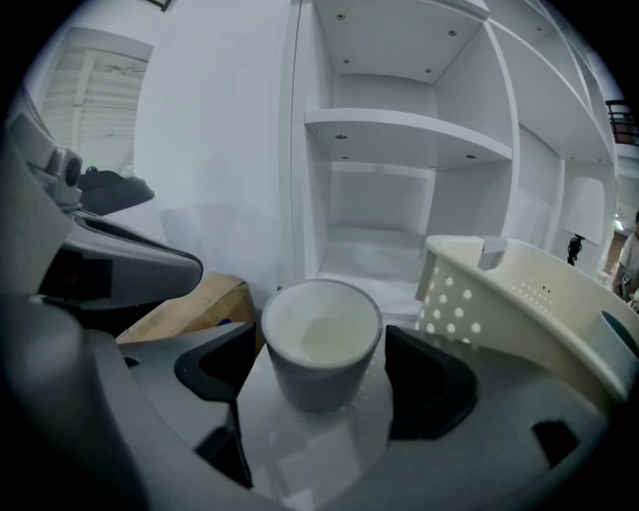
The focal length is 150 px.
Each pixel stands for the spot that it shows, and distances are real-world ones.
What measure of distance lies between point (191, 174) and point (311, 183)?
62.8 cm

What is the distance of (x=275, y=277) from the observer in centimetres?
54.7

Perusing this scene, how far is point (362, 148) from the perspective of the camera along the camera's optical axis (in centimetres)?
21.1

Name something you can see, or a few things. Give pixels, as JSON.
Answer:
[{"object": "basket", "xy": [519, 289]}]

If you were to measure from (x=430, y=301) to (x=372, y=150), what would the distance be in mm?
250

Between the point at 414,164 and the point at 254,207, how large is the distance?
46.2 centimetres

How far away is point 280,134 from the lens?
13.6cm

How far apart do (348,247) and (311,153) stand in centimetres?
28.0

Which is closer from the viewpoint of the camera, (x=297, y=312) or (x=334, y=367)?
(x=334, y=367)

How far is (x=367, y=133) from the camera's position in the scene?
0.147 meters

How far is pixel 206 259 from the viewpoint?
0.609 m

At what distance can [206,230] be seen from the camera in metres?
0.542

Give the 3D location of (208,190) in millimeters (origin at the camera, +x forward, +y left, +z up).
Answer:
(468, 422, 239)

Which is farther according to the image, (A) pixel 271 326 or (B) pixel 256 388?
(B) pixel 256 388

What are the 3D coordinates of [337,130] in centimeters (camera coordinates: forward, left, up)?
(14.5, -2.0, 14.2)

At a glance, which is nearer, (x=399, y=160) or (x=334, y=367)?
(x=334, y=367)

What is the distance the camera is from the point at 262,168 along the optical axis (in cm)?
40.2

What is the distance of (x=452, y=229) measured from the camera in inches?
9.11
